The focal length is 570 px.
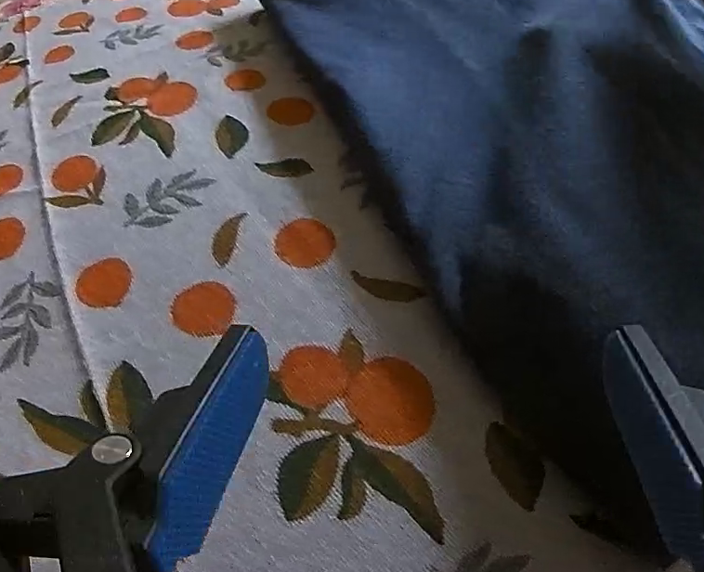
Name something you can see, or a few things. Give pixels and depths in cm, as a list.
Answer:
- orange-print sheet (13, 275): 17.7 cm
- navy shirt (596, 145): 20.0 cm

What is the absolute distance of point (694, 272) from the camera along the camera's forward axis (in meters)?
0.167

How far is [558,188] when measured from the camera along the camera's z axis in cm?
18.8

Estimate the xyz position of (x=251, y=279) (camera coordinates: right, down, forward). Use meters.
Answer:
(-0.032, -0.001, 0.181)

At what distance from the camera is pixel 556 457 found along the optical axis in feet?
0.475

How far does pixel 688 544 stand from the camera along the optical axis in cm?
6.5

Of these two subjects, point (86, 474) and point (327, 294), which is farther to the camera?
point (327, 294)

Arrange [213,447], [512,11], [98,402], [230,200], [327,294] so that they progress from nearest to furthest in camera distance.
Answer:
[213,447], [98,402], [327,294], [230,200], [512,11]

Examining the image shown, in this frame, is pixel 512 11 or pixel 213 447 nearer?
pixel 213 447

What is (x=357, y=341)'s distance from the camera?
6.65 inches

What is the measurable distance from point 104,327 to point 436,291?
10.4cm

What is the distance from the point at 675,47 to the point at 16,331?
0.300 meters

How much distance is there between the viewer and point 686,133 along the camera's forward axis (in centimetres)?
20.3

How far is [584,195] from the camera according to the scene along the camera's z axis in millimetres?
187

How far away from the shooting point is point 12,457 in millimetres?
139

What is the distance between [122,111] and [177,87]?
1.15 inches

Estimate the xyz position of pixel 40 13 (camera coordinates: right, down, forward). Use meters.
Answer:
(-0.206, -0.161, 0.298)

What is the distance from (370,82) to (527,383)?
0.140 metres
